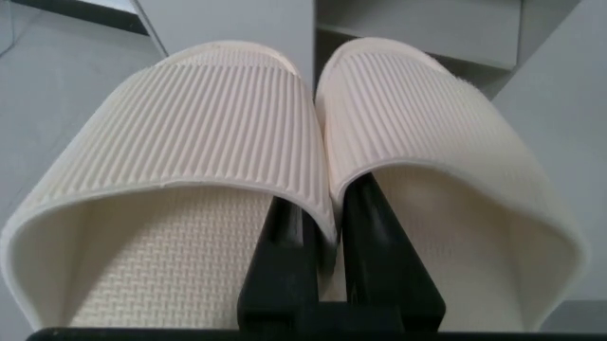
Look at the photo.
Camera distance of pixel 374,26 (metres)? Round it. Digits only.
0.49
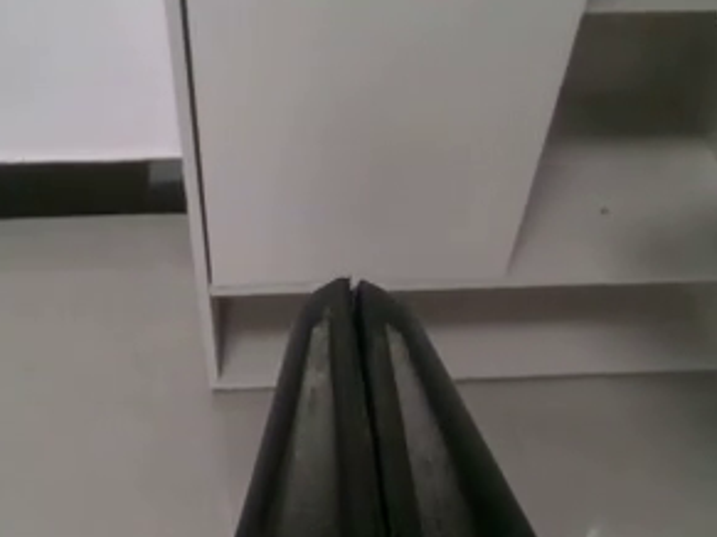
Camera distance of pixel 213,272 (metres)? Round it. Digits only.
0.60
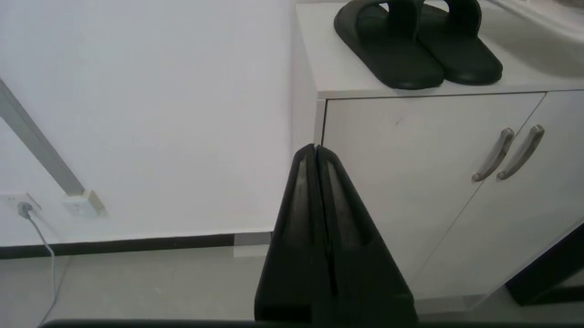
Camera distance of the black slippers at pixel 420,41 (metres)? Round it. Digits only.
0.34
